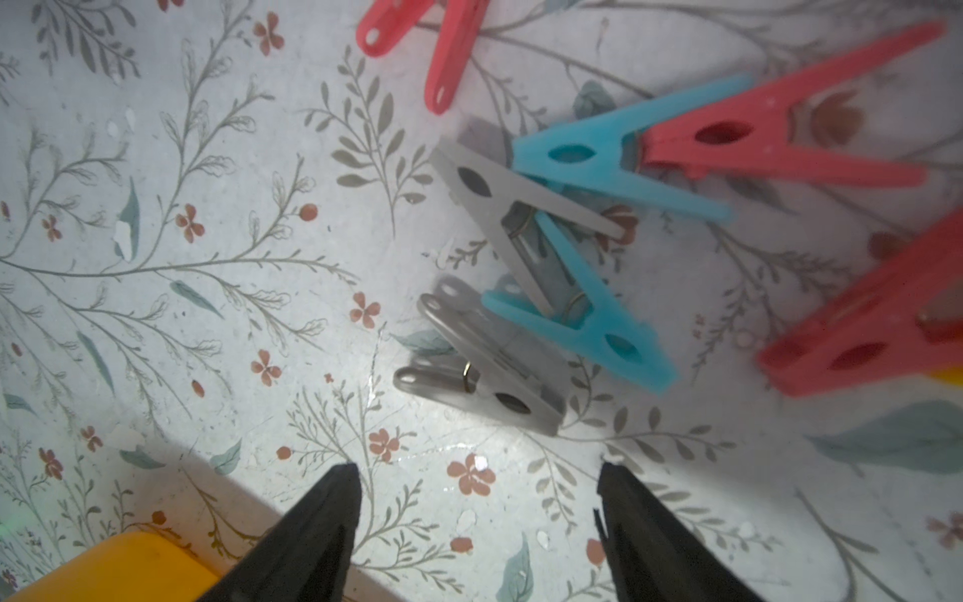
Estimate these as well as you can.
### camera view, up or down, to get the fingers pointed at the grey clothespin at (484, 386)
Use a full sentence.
Seen from the hand camera, aiming at the grey clothespin at (484, 386) calls for a shift up.

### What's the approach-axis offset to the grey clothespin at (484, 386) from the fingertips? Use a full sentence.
Only counting the approach direction, the grey clothespin at (484, 386) is forward of the fingertip plane by 0.019 meters.

